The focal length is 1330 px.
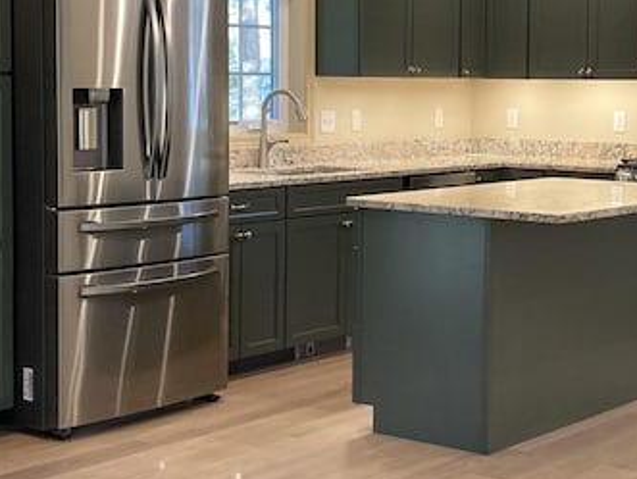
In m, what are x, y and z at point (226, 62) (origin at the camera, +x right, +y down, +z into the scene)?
(-0.38, -0.73, 5.49)

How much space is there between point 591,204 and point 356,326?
1.04m

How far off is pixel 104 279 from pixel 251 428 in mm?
817

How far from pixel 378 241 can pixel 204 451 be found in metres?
1.00

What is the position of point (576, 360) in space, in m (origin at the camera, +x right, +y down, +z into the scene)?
(1.02, 0.48, 5.22)

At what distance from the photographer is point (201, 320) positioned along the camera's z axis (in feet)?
17.9

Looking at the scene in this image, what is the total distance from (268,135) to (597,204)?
2.53 metres

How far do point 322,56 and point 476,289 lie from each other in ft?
8.87

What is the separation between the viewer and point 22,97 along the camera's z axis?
4.94 m

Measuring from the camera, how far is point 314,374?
243 inches

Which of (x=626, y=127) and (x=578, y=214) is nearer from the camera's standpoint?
(x=578, y=214)

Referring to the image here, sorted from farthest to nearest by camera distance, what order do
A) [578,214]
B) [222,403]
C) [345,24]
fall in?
[345,24] > [222,403] > [578,214]

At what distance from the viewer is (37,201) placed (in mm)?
4944

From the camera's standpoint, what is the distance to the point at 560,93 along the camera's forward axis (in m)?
7.98

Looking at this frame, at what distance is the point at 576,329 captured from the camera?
205 inches

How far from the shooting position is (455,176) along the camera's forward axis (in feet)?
23.3

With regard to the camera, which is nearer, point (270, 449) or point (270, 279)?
point (270, 449)

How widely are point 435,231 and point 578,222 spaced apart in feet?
1.89

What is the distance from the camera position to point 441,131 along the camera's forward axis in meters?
8.13

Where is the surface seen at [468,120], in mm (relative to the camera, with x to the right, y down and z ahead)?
(951, -756, 8362)

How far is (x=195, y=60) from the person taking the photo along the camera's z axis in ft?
17.4

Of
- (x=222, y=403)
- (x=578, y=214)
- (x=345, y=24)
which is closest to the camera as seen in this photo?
(x=578, y=214)

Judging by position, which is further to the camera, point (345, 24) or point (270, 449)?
point (345, 24)
